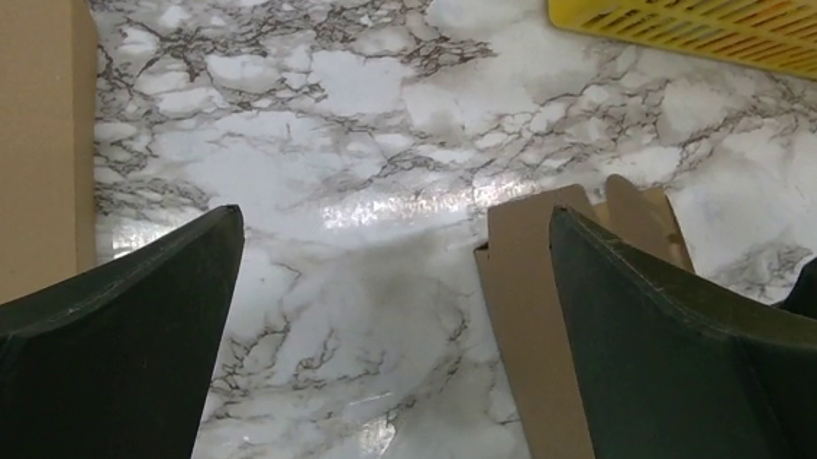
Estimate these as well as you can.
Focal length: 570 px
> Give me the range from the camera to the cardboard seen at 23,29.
24.0 cm.
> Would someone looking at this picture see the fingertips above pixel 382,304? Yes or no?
Yes.
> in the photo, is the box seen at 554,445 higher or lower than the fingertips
Lower.
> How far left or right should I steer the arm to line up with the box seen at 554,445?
Right: 8.2 cm.
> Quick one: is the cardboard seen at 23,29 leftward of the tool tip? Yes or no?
Yes.
